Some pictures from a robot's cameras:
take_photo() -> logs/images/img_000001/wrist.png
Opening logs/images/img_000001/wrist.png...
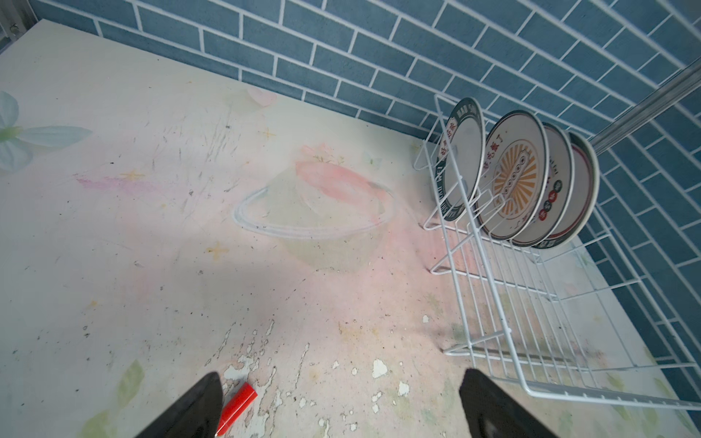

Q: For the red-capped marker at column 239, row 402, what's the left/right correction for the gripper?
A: Left 3.6 inches
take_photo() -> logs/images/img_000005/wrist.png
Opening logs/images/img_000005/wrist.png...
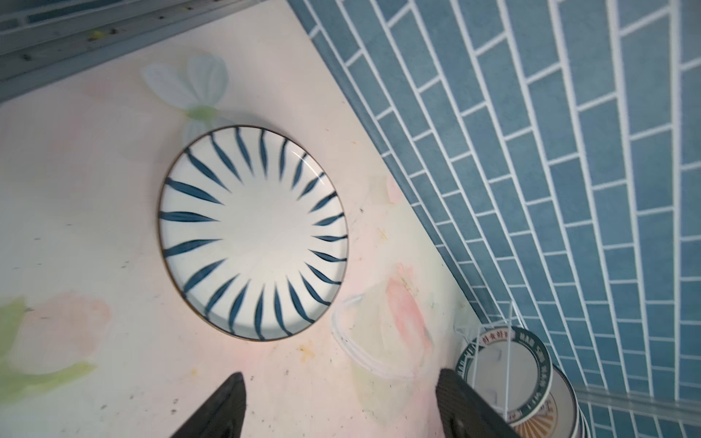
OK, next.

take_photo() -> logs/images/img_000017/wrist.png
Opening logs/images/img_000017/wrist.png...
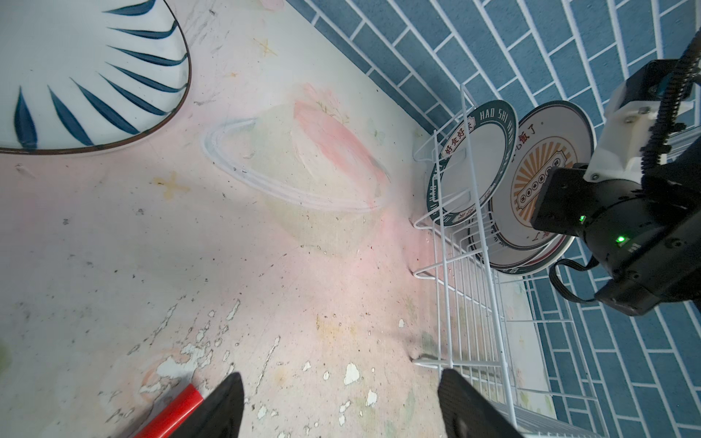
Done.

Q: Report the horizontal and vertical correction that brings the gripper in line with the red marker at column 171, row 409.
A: Left 4.2 inches / down 2.9 inches
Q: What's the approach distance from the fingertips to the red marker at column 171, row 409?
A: Around 1.4 inches
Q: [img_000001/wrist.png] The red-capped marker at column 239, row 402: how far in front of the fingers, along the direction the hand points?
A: Around 3.1 inches
